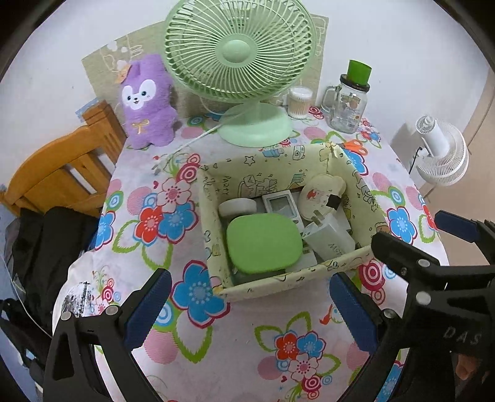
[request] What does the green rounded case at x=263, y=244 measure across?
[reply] 92 mm
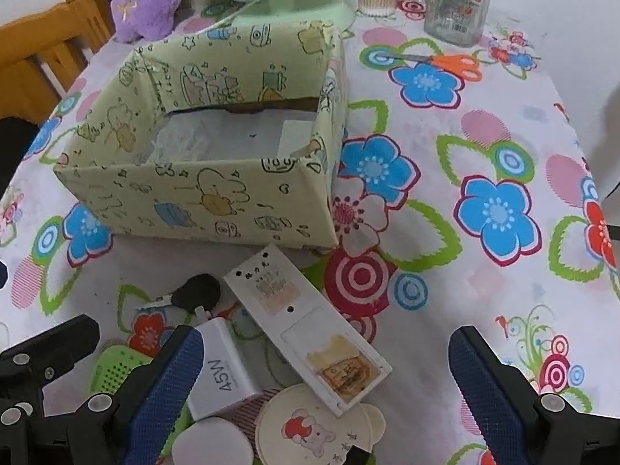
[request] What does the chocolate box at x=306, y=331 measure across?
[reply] 44 mm
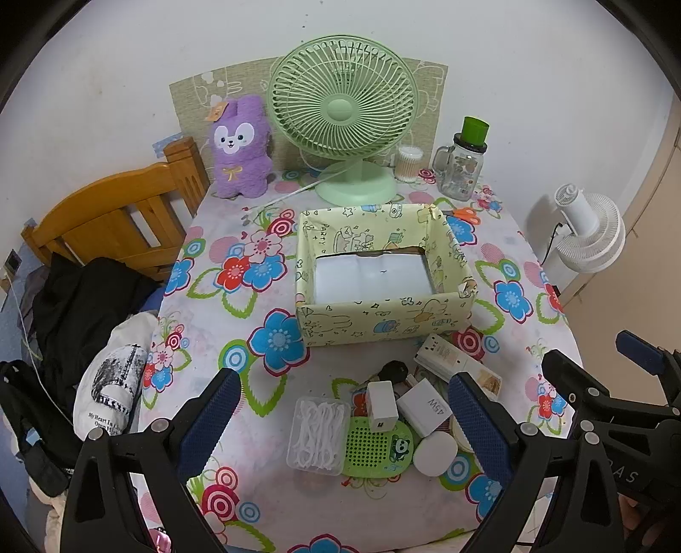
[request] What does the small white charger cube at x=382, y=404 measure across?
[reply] 31 mm
